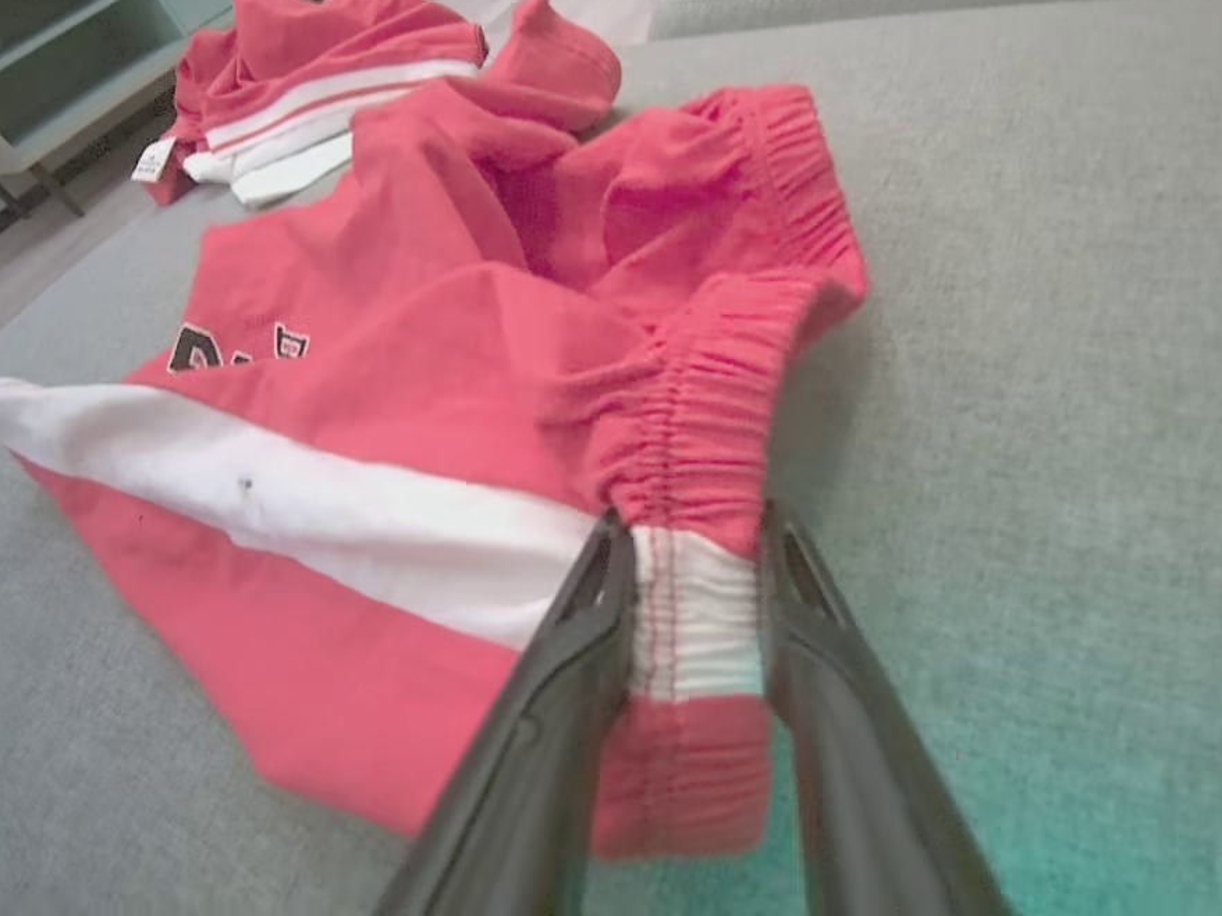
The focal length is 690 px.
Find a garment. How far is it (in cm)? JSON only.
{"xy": [475, 361], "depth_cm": 13.7}
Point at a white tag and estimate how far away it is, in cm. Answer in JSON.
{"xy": [153, 159], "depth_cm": 39.0}
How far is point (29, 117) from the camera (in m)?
1.586
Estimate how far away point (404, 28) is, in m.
0.361
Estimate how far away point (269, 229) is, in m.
0.220
